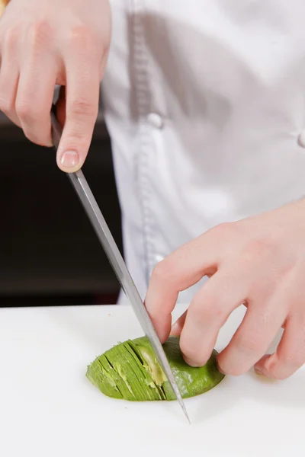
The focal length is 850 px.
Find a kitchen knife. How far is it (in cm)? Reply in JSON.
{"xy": [117, 263], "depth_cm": 61.8}
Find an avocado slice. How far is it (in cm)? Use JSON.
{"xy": [147, 373], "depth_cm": 62.2}
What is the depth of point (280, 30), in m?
0.69
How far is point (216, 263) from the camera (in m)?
0.59
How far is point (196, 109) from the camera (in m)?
0.74
